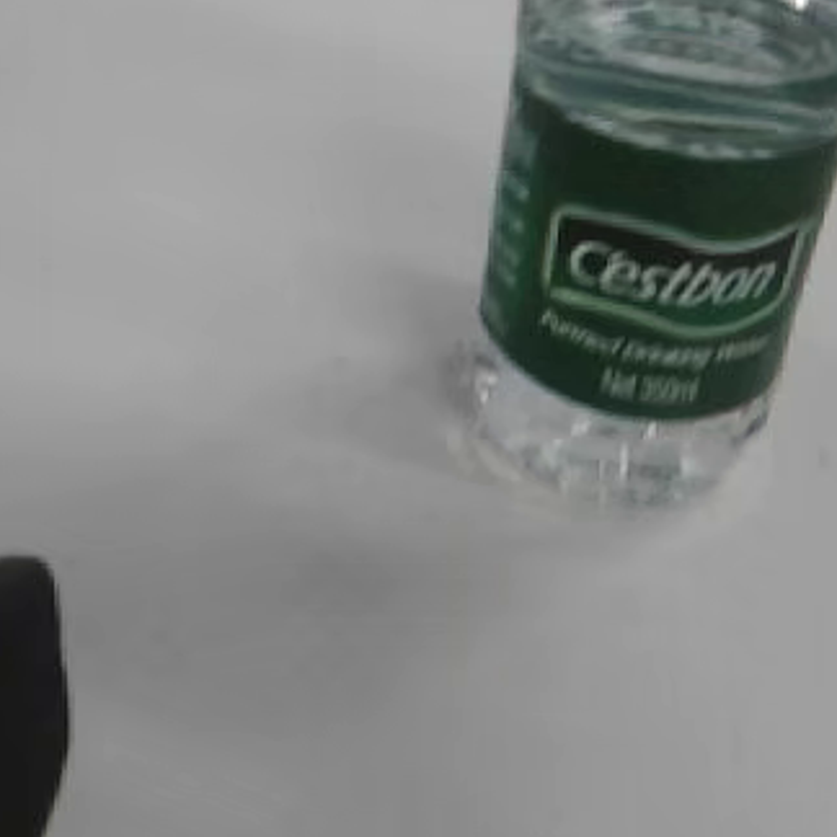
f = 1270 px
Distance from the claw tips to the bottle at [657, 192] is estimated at 9.7 cm.
